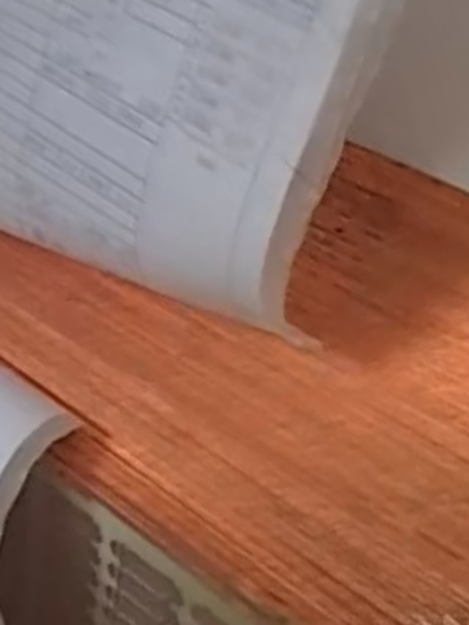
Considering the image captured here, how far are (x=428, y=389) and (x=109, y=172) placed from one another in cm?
12.0

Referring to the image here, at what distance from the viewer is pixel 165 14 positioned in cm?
26.2

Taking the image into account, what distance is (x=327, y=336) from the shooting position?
1.077 feet

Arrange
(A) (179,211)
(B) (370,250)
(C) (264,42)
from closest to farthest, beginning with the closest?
1. (C) (264,42)
2. (A) (179,211)
3. (B) (370,250)

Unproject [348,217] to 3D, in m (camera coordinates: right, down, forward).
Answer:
(0.043, -0.036, 0.364)

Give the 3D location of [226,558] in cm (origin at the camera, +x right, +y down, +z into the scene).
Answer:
(-0.2, 6.9, 28.4)

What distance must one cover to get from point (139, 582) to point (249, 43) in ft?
0.539

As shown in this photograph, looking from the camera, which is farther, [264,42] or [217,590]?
[217,590]

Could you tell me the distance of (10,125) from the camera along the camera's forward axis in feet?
1.017

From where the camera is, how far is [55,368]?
0.332 meters

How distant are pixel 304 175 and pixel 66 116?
0.087 m

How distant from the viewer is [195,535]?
289mm

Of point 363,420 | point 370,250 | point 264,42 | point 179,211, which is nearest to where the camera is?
point 264,42

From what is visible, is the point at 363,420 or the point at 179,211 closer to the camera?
the point at 179,211

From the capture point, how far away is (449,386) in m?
0.312

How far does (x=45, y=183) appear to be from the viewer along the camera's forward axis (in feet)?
1.003

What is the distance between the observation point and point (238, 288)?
0.895 feet

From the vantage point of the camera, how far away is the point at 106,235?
0.295 meters

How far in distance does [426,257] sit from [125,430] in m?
0.123

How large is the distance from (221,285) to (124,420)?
6.3 centimetres

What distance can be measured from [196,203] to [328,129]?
1.82 inches

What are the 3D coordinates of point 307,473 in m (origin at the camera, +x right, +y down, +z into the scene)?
(0.022, 0.047, 0.296)

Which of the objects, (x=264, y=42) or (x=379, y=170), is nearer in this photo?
(x=264, y=42)
